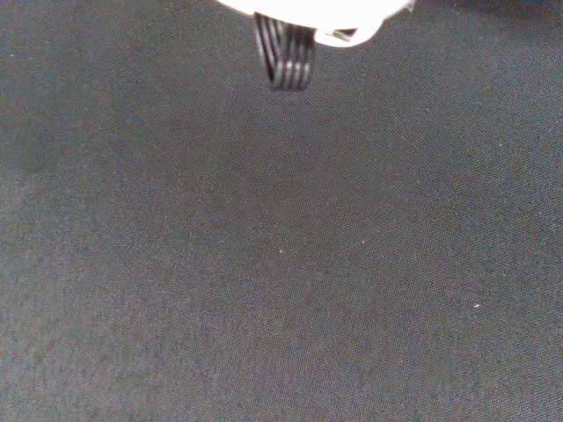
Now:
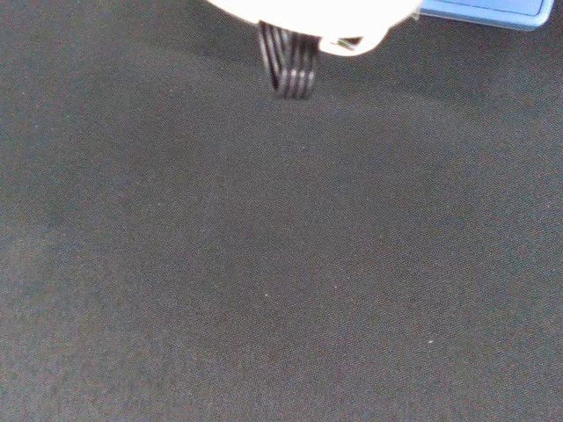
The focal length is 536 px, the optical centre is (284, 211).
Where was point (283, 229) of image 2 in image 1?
[301, 174]
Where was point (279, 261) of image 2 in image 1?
[296, 212]
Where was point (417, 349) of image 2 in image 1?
[460, 314]
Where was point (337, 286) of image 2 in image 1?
[365, 240]
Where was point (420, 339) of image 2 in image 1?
[465, 303]
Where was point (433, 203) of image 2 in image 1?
[482, 141]
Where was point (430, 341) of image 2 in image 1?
[476, 305]
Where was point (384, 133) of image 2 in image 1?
[424, 57]
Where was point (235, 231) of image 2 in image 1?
[244, 177]
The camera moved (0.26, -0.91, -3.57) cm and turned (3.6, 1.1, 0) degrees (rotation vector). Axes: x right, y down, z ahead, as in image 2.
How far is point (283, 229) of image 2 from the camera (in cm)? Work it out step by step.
Match in image 1: (301, 174)
Lens distortion: small
With the camera's turn undone = (301, 174) rotated by (-3.6, -1.1, 0) degrees = (291, 208)
Disparity in y = 208 - 229 = -21 px
Pixels from centre = 208 - 211 = -3 px
Depth = (focal length * move down - pixels from centre * move ahead) / disparity = (536 * (-0.91) - (-3) * (-3.57)) / (-21) = (-487.76 - 10.71) / (-21) = -498.47 / (-21) = 23.7 cm
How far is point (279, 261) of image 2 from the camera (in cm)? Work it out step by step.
Match in image 1: (296, 212)
Lens distortion: small
With the camera's turn undone = (296, 212) rotated by (-3.6, -1.1, 0) degrees = (286, 246)
Disparity in y = 246 - 261 = -15 px
Pixels from centre = 246 - 211 = 35 px
Depth = (focal length * move down - pixels from centre * move ahead) / disparity = (536 * (-0.91) - 35 * (-3.57)) / (-15) = (-487.76 - (-124.95)) / (-15) = -362.81 / (-15) = 24.2 cm
